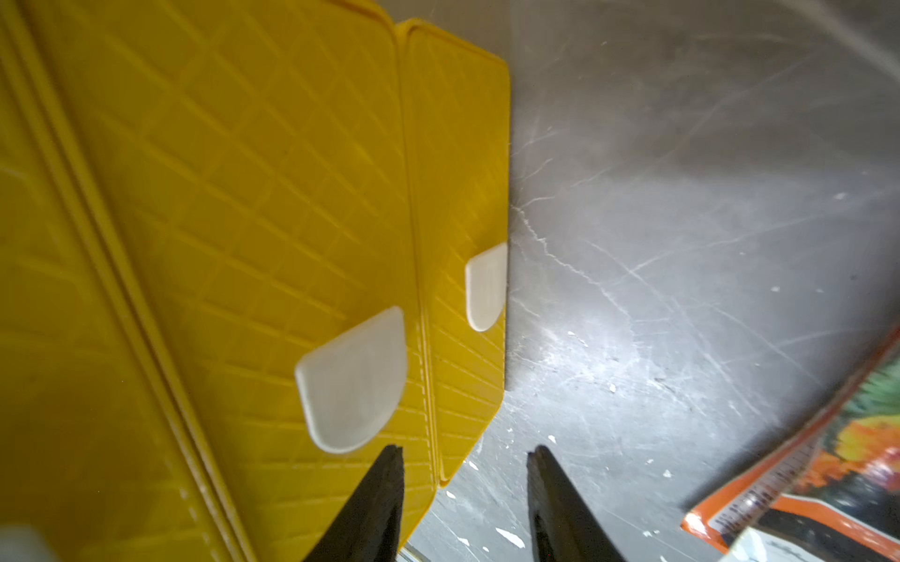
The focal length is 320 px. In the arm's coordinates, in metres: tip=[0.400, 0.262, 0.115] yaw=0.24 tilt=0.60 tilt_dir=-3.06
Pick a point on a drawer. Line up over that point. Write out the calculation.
Drawer: pixel (88, 292)
Where the gripper would land: (563, 318)
Gap right in the picture ≈ -0.038 m
Gap up in the picture ≈ 0.061 m
Picture right, in the arm's axes = (cos(yaw), sin(yaw)) = (cos(0.24), sin(0.24)) = (0.971, 0.238)
Picture up, in the arm's axes = (-sin(yaw), cos(yaw)) = (-0.238, 0.971)
Move = gap right × picture right + gap up × picture up = -0.038 × (0.971, 0.238) + 0.061 × (-0.238, 0.971) = (-0.051, 0.050) m
Goal = tip + move = (0.400, 0.262) + (-0.051, 0.050) = (0.349, 0.312) m
Distance to move = √((-0.051)² + 0.050²) = 0.071 m
Lined up already (within 0.02 m)? 0.071 ≥ 0.02, so no
